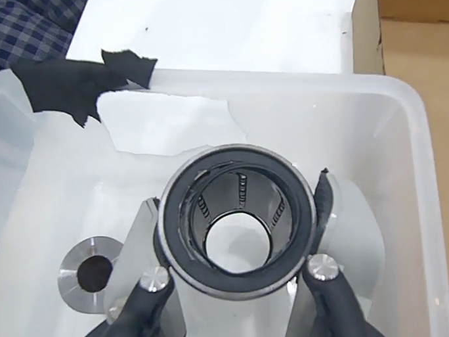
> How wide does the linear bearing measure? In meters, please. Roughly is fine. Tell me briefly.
A grasp on the linear bearing requires a jaw opening of about 0.05 m.
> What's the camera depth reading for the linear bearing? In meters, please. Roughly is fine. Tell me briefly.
The depth of the linear bearing is 0.10 m.
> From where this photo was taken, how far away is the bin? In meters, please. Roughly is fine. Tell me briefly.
Looking through the camera, the bin is about 0.13 m away.
